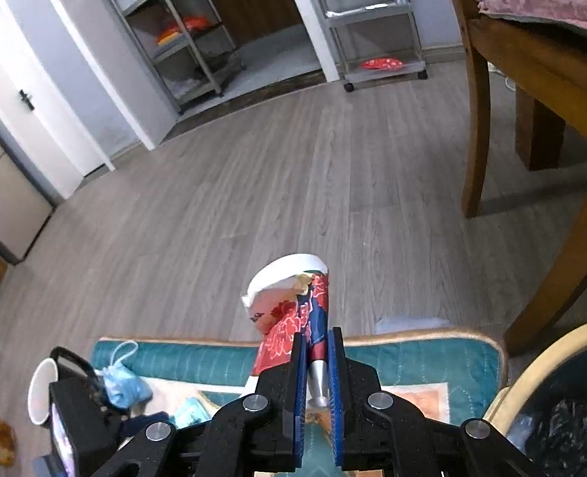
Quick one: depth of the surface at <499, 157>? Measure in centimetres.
About 64.9 centimetres from the camera.
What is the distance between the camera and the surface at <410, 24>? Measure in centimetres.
Estimated at 96.5 centimetres.
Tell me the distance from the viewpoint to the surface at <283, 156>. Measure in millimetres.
Approximately 1006 millimetres.
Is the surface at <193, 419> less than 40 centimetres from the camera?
Yes
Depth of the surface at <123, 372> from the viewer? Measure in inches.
Maybe 12.3 inches.
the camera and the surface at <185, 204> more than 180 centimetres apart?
No
